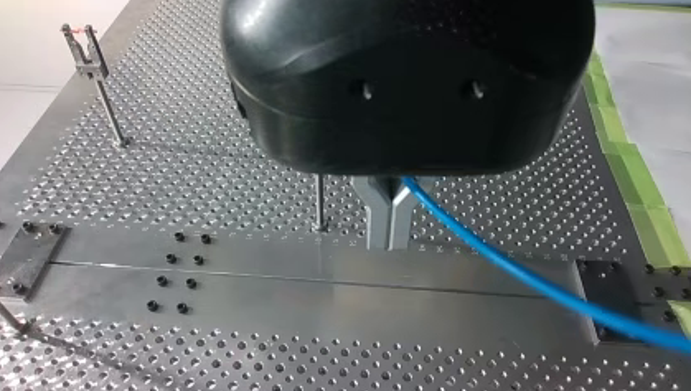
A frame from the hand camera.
depth of the surface at [43, 310]
1. 33.7 centimetres
2. 50.6 centimetres
2.

depth of the surface at [670, 119]
1. 38.3 centimetres
2. 75.2 centimetres
2.

depth of the surface at [409, 320]
1. 19.9 centimetres
2. 31.8 centimetres
3. 50.8 centimetres
3.

depth of the clip-topped post at [93, 75]
1. 113.6 centimetres
2. 59.9 centimetres
2.

depth of the surface at [192, 51]
1. 84.3 centimetres
2. 40.9 centimetres
1.

depth of the surface at [147, 286]
1. 25.3 centimetres
2. 110.6 centimetres
3. 52.9 centimetres
4. 12.1 centimetres
3.

Distance between the surface at [147, 286] and the clip-topped post at [93, 75] please
1. 148.4 centimetres
2. 46.8 centimetres
3. 26.3 centimetres
4. 83.4 centimetres
3.

I'd like the distance from the camera to the surface at [396, 266].
1. 28.3 centimetres
2. 55.4 centimetres
3. 212.9 centimetres
4. 108.6 centimetres
2.

